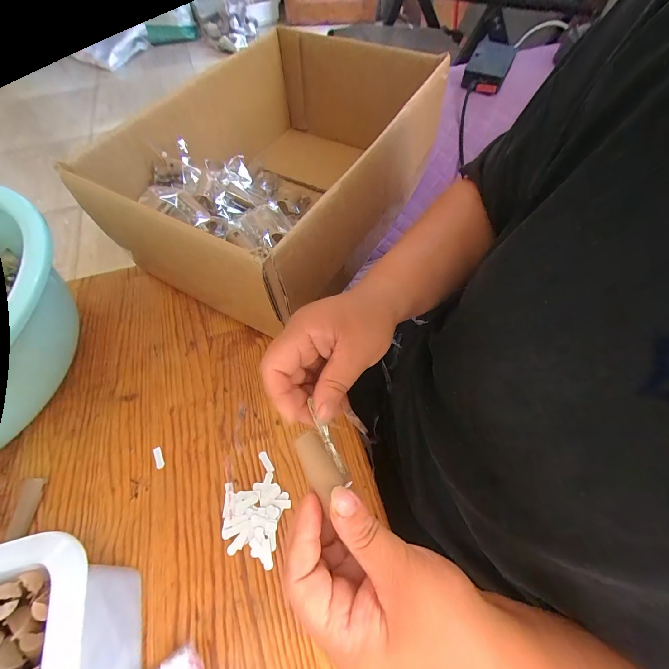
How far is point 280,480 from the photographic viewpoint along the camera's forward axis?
305mm

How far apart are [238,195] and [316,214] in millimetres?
176

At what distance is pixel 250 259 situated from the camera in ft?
0.810

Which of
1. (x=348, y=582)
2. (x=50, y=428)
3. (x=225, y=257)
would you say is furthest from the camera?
(x=50, y=428)

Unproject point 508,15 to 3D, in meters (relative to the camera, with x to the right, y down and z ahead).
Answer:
(0.476, -0.874, 0.857)

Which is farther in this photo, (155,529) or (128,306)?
(128,306)

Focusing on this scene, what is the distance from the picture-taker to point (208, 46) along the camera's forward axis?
5.951 feet

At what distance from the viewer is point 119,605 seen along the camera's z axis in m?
0.231

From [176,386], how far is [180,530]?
0.476 ft

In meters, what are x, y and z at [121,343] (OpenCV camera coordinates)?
(-0.267, 0.011, 0.391)

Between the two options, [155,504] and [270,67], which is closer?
[155,504]

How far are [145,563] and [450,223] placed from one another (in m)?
0.423

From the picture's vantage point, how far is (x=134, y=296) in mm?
427

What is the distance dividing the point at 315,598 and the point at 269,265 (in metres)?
0.214

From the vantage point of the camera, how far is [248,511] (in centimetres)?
29.0

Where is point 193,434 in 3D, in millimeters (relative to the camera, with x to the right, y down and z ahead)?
(-150, 107, 333)

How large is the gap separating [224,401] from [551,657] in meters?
0.314

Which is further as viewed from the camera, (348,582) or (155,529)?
(155,529)

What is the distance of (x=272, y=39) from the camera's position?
0.410 meters

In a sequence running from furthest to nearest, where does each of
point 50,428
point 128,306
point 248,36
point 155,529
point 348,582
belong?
point 248,36, point 128,306, point 50,428, point 155,529, point 348,582

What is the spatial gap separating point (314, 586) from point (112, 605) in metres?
0.175

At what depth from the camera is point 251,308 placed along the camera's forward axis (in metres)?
0.325

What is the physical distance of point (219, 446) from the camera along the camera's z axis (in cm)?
32.4
